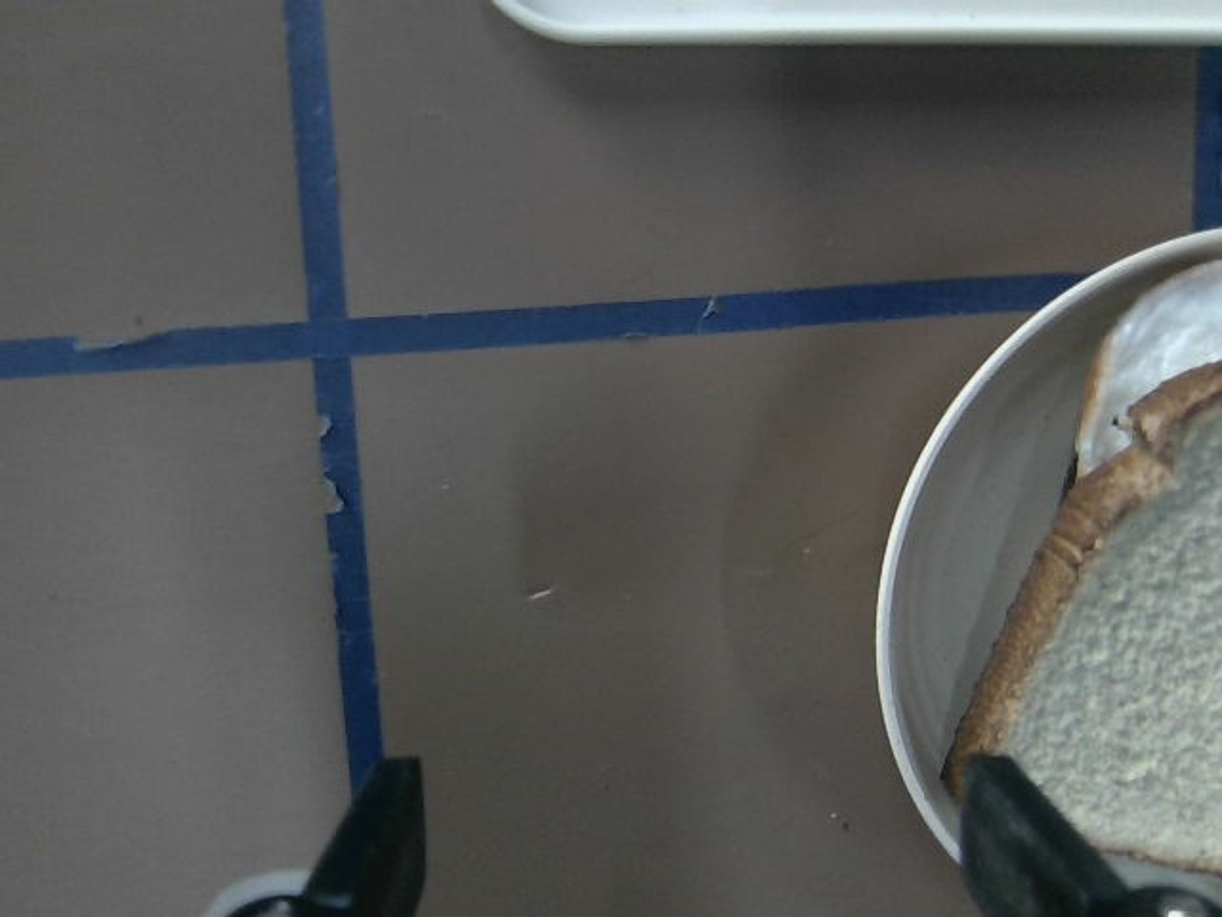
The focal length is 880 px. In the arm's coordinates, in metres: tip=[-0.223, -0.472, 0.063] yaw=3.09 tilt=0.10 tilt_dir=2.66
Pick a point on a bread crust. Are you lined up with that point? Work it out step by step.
Bread crust: at (1131, 478)
Going straight down, the gripper lands at: (641, 651)
Gap right in the image ≈ 0.110 m
Gap up in the image ≈ 0.046 m
Image right, in the arm's axes = (cos(yaw), sin(yaw)) = (cos(3.09), sin(3.09)) = (-0.999, 0.052)
Image up, in the arm's axes = (-sin(yaw), cos(yaw)) = (-0.052, -0.999)
Move = gap right × image right + gap up × image up = 0.110 × (-0.999, 0.052) + 0.046 × (-0.052, -0.999) = (-0.112, -0.040) m
Goal = tip + move = (-0.223, -0.472) + (-0.112, -0.040) = (-0.335, -0.512) m
Distance to move = √((-0.112)² + (-0.040)²) = 0.119 m
Lined up (within 0.02 m)? 0.119 ≥ 0.02, so no
